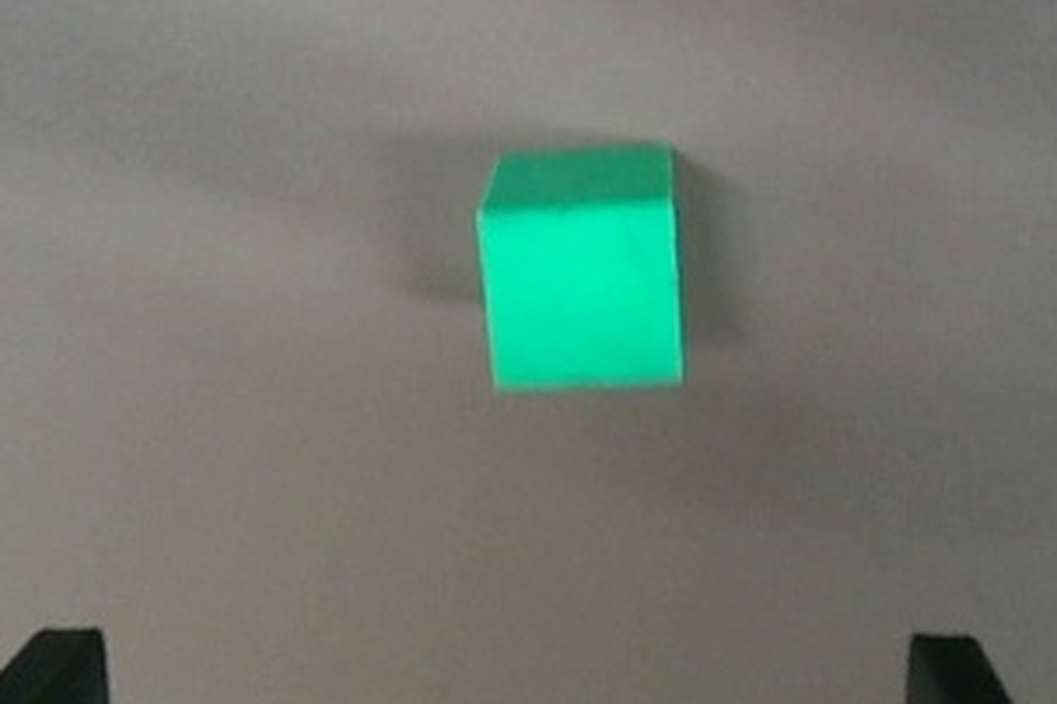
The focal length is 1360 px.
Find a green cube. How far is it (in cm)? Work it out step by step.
Location: (586, 267)
Edges: (482, 272), (681, 263)
Size in the image = sqrt((681 - 482)**2 + (272 - 263)**2) = 199 px
Physical size ~ 3.3 cm
Distance from the camera = focal length * physical size / size in the image = 1360 * 3.3 / 199 = 22.6 cm
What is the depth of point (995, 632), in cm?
29.6
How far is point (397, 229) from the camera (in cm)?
27.1
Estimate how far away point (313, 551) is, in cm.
29.9
